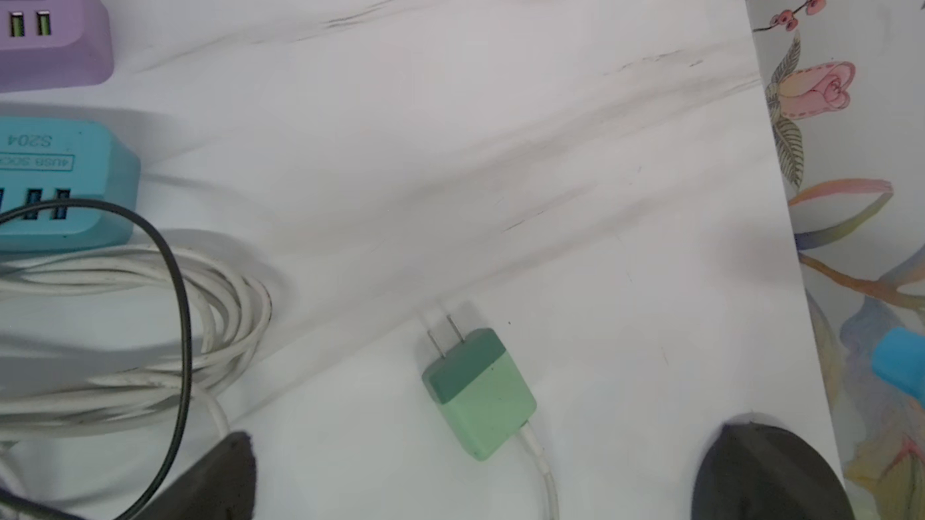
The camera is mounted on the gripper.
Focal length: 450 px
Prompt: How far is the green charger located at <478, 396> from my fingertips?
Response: That's about 0.127 m.

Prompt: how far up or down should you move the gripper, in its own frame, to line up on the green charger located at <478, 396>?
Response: Go 0.084 m down.

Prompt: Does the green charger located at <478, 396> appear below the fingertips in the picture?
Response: No.

